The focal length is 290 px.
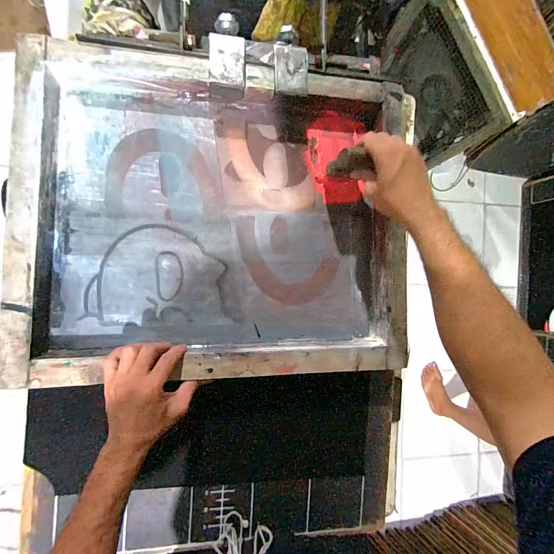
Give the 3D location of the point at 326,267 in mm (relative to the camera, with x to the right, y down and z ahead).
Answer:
(84, -17, 497)

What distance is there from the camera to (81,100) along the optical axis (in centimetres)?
45.3

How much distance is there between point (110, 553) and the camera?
314mm

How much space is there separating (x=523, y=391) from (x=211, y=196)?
46.3cm

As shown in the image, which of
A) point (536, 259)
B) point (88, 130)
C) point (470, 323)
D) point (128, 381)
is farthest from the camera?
point (536, 259)

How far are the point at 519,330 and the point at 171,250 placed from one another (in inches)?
17.96

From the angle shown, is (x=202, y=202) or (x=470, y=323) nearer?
(x=470, y=323)

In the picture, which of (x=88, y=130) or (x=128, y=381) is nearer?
(x=128, y=381)

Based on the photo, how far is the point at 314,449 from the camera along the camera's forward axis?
54.8 cm

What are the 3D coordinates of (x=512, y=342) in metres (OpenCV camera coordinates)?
(0.240, 0.067, 0.297)

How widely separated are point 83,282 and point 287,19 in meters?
0.621

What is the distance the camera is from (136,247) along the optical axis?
1.483 ft

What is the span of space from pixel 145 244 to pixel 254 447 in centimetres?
40.7

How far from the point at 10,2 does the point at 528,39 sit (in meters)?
1.783

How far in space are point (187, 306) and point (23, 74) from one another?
0.388 metres

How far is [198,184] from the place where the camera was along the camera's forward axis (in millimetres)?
476

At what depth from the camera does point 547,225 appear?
4.349 ft

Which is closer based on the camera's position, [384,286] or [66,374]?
[66,374]

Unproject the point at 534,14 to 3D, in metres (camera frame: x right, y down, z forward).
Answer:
(0.680, -0.696, 0.773)

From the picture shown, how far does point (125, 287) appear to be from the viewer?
448mm

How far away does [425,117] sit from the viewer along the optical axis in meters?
1.243

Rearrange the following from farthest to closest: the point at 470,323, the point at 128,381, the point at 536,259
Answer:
1. the point at 536,259
2. the point at 128,381
3. the point at 470,323

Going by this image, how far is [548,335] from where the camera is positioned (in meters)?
1.303
